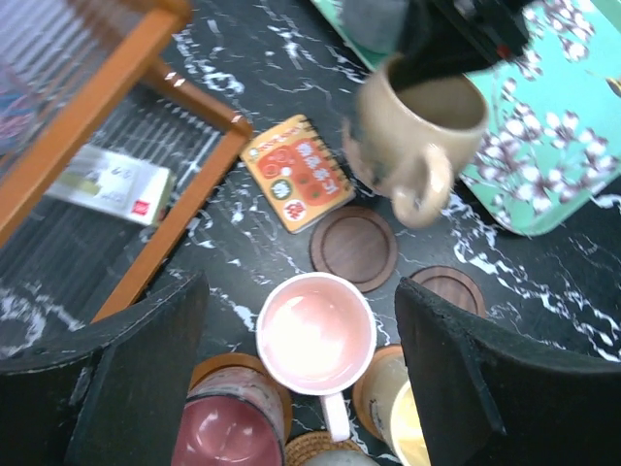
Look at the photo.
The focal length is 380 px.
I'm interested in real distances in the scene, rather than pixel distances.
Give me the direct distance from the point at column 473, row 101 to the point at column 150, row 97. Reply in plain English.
Roughly 0.319 metres.

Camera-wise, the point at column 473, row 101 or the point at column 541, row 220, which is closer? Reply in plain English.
The point at column 473, row 101 is nearer.

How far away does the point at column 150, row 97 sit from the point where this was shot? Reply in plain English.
Estimated at 0.406 metres.

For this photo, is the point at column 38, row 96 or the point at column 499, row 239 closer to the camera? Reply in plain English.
The point at column 38, row 96 is nearer the lens.

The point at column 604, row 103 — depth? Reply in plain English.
0.436 metres, roughly.

